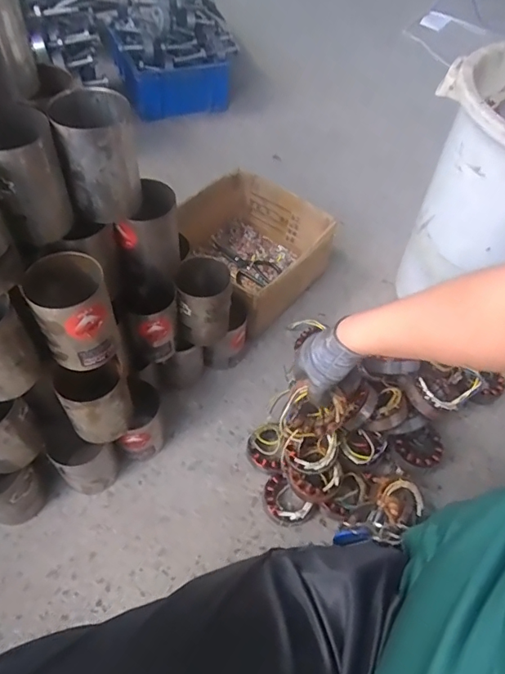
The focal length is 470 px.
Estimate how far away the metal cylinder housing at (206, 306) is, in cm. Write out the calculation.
Edges: (200, 255), (210, 345)
Real span ≈ 15.6 cm
Apparent span = √((210 - 200)² + (345 - 255)²) = 91 px
Distance = focal length × real span / apparent span = 470 × 15.6 / 91 = 80.6 cm
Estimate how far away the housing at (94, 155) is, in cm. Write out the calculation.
Edges: (81, 87), (119, 222)
Real span ≈ 17.7 cm
Apparent span = √((119 - 81)² + (222 - 87)²) = 140 px
Distance = focal length × real span / apparent span = 470 × 17.7 / 140 = 59.4 cm
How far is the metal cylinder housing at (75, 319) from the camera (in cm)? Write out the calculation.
Edges: (49, 255), (103, 365)
Real span ≈ 15.8 cm
Apparent span = √((103 - 49)² + (365 - 255)²) = 123 px
Distance = focal length × real span / apparent span = 470 × 15.8 / 123 = 60.4 cm
